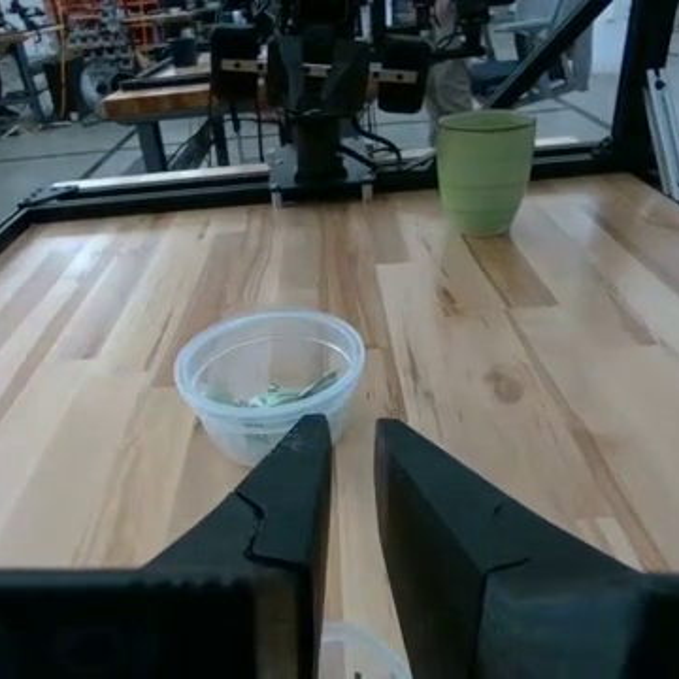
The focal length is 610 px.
### open gripper how much for the opaque green cup?
About 82mm

### Camera distance of the opaque green cup?
About 540mm

### Let me know the length of the opaque green cup.
About 117mm

